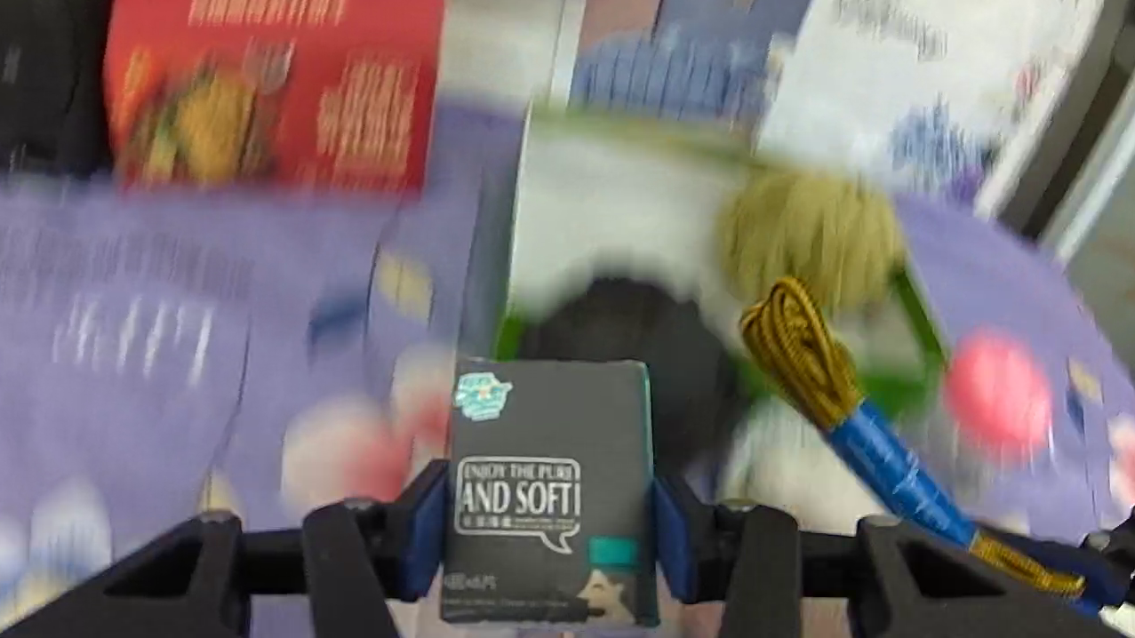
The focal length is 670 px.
Looking at the picture, what's the actual width of the dark tissue pack at pixel (x=550, y=442)?
0.041 meters
how far away is the dark tissue pack at pixel (x=550, y=442) from the camera in this shot
0.138 meters
If I'm looking through this camera, how far away is the red cracker box at pixel (x=299, y=73)?
0.378 meters
